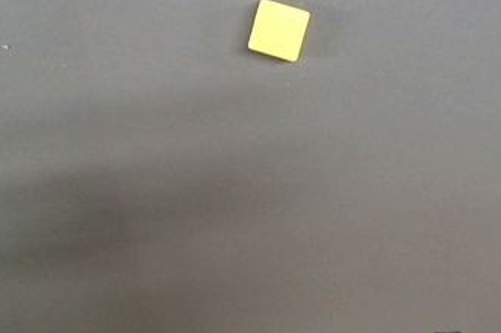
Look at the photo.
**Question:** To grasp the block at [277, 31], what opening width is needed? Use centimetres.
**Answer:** The block at [277, 31]: about 5.5 cm.

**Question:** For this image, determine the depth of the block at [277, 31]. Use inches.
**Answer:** It's roughly 23.2 in from the lens.

